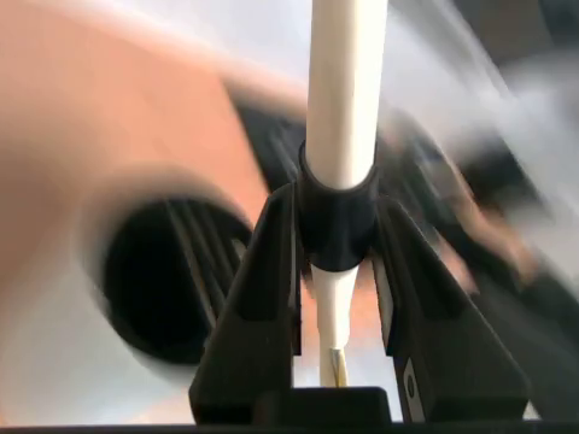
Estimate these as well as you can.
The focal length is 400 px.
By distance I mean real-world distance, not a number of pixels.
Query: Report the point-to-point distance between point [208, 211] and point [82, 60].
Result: 34.8 centimeters
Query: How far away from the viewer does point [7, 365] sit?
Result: 31.1 centimeters
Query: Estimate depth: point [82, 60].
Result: 49.1 centimeters
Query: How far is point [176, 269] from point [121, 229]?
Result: 4.2 centimeters
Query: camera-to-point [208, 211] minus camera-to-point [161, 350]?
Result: 6.0 centimeters
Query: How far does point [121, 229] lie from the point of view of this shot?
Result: 22.9 centimeters
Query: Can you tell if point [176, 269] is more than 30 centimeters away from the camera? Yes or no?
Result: no
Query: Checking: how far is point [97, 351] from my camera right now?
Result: 22.8 centimeters
